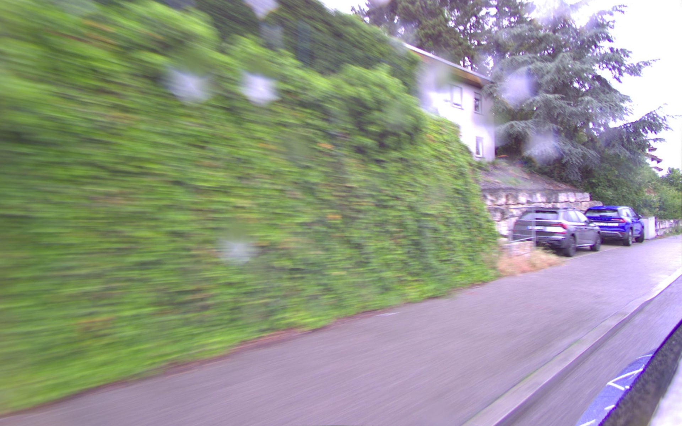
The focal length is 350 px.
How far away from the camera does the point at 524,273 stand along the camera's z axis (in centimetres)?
777

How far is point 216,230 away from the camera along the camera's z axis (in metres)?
3.89

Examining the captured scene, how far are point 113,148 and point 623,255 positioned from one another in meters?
14.0

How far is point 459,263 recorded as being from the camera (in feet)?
22.2

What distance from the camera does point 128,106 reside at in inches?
141

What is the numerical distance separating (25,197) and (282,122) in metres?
2.95

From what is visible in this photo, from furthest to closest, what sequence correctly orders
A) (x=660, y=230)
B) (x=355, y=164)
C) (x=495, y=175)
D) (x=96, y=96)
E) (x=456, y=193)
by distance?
(x=660, y=230)
(x=495, y=175)
(x=456, y=193)
(x=355, y=164)
(x=96, y=96)

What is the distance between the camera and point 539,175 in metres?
19.7

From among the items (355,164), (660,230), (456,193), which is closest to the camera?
(355,164)

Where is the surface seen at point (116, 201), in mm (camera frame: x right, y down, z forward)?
(-2066, -63, 3314)

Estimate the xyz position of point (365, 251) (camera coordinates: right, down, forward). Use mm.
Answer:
(433, 614, 5217)

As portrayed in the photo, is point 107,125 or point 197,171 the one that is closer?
point 107,125

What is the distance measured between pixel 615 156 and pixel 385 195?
22.6 m

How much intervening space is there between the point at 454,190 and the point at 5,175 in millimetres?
6849

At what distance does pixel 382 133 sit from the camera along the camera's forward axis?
252 inches

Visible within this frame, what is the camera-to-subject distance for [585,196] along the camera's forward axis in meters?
18.7

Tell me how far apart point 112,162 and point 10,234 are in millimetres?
942

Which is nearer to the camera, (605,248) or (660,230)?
(605,248)

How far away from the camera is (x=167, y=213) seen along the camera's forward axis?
11.7ft

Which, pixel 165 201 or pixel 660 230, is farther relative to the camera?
pixel 660 230

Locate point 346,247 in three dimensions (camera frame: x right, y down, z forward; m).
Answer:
(0.15, 0.54, 5.08)

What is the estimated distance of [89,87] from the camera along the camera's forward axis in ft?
11.3

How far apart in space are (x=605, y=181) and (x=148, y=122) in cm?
2303
